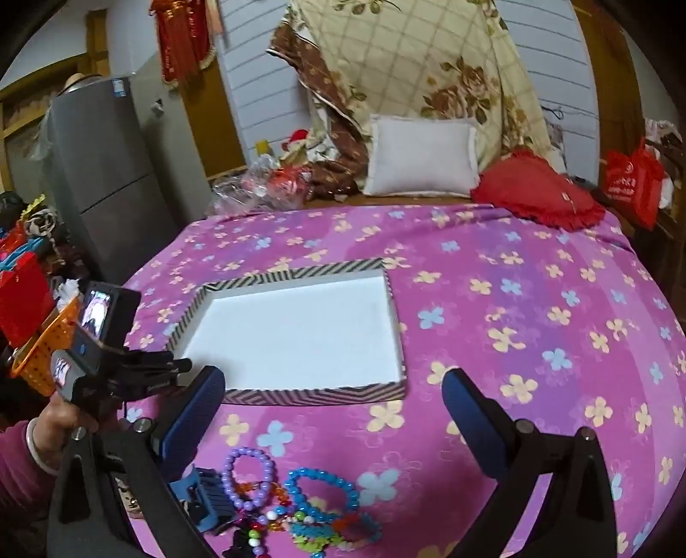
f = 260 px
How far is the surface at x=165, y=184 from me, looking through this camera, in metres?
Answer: 1.523 metres.
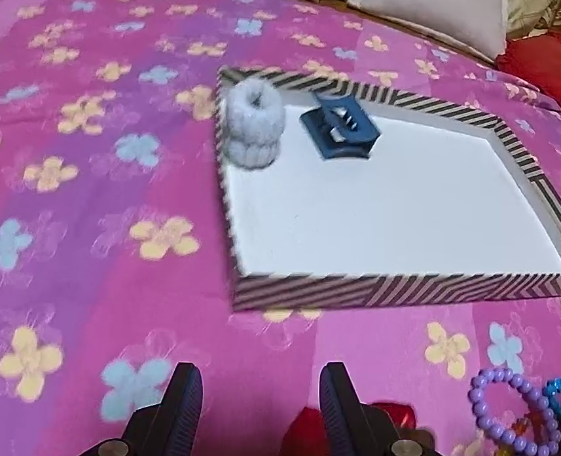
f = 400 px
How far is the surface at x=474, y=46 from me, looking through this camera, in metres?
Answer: 0.816 metres.
